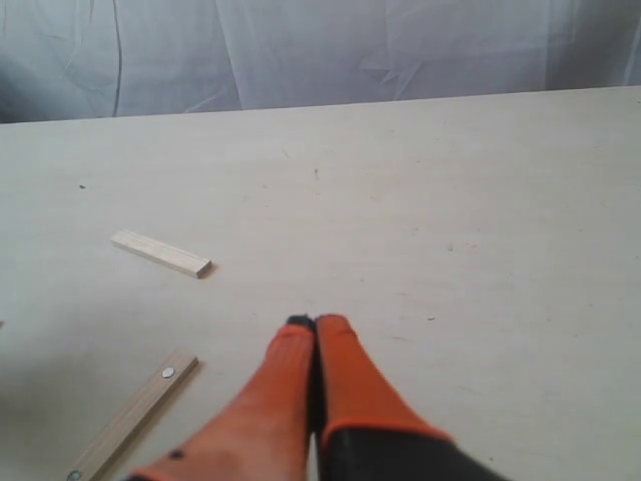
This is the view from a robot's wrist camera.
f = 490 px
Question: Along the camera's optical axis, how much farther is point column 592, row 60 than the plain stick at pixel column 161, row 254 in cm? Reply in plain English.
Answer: Around 28.5 centimeters deeper.

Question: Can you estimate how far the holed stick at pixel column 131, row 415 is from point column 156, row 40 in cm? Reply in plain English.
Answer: My estimate is 62.4 centimeters.

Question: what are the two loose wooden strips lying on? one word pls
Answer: Table

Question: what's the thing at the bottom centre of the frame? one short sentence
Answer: It's the orange and black tips of the gripper.

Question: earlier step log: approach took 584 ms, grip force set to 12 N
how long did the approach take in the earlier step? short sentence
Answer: The approach took 584 ms.

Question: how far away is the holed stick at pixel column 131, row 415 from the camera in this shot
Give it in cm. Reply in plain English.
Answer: Its depth is about 31.0 centimeters.

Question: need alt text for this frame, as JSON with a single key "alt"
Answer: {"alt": "Orange and black gripper over a pale surface with two small wooden strips on the left and a grey sheet behind"}

